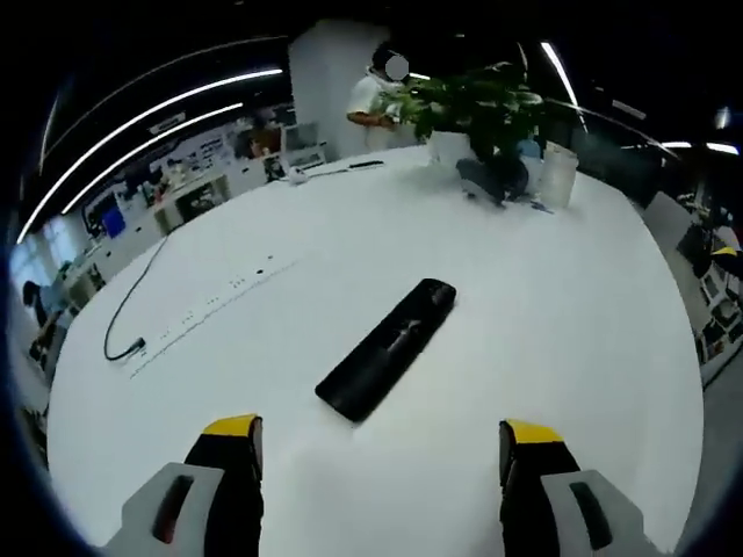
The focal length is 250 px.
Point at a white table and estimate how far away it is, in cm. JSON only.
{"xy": [558, 348], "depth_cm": 17.9}
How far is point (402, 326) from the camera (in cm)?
19.7
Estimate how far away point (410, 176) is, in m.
0.580
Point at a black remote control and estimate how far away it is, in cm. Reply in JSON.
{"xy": [389, 348], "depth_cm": 18.2}
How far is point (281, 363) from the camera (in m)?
0.192
